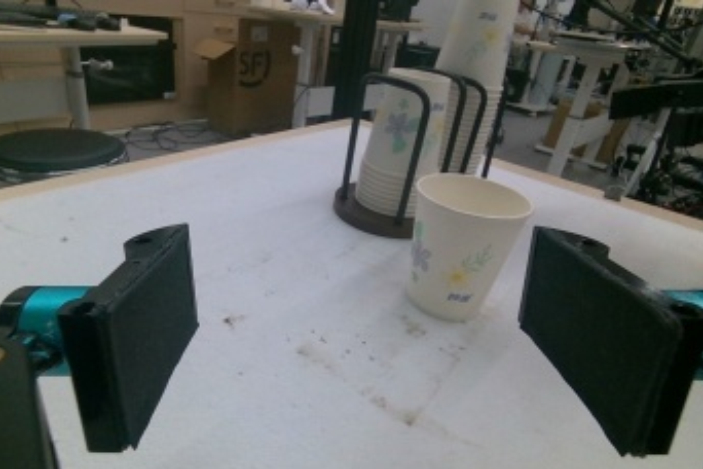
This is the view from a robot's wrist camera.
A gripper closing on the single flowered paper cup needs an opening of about 6 cm.
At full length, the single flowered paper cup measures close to 10 cm.
